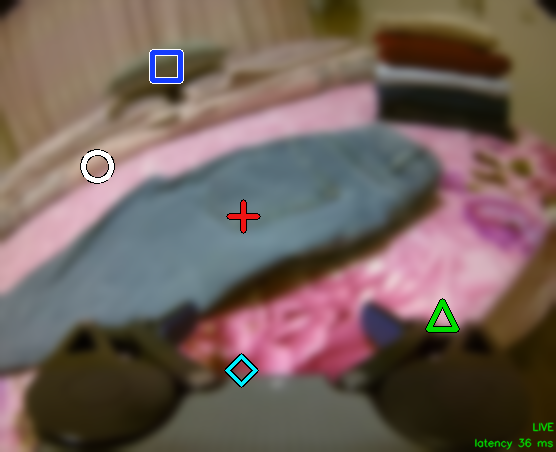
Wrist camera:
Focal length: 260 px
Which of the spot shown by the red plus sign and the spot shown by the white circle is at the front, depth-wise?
The spot shown by the red plus sign.
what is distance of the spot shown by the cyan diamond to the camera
About 5.8 inches.
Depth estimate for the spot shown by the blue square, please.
About 22.5 inches.
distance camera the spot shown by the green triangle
About 5.7 inches.
